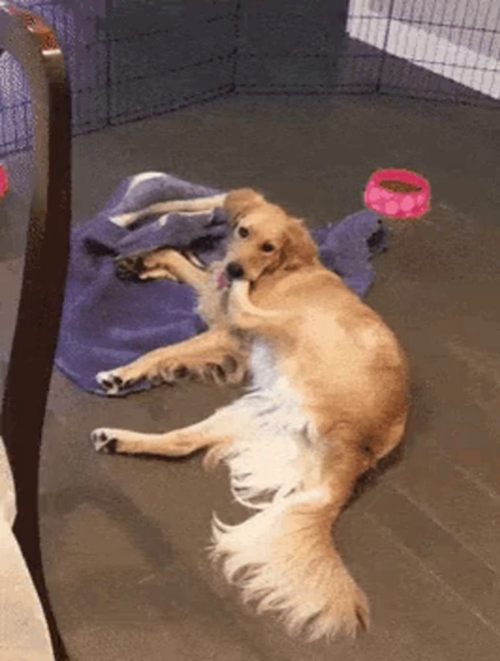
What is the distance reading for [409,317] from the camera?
2.12 m

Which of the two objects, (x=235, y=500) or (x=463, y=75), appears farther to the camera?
(x=463, y=75)

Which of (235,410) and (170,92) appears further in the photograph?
(170,92)

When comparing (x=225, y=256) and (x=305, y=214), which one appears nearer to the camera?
(x=225, y=256)

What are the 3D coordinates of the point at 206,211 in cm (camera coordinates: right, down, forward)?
(-11, -30, 228)

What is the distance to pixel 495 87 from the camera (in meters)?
3.33

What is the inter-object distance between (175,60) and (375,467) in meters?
2.14

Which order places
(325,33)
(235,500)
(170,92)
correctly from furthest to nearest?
(325,33)
(170,92)
(235,500)

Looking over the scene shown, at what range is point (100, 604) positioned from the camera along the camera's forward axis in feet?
4.53

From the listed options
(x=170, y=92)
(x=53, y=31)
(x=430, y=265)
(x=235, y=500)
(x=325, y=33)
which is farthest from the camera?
(x=325, y=33)

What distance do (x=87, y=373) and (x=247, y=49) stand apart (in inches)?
81.5

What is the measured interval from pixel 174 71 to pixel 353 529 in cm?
216

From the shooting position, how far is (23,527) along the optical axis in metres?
1.09

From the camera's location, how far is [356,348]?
1707 millimetres

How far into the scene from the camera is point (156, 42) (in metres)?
3.46

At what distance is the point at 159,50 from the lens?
341cm

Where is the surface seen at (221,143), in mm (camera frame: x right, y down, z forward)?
(-88, -585, 2840)

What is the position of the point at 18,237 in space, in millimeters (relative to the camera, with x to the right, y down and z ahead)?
(-566, -227, 2225)

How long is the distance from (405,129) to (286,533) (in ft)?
6.32

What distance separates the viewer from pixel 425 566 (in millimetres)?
1502

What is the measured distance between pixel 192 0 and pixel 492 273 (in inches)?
81.3

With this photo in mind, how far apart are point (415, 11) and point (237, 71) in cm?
78

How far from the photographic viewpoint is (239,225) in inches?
77.2
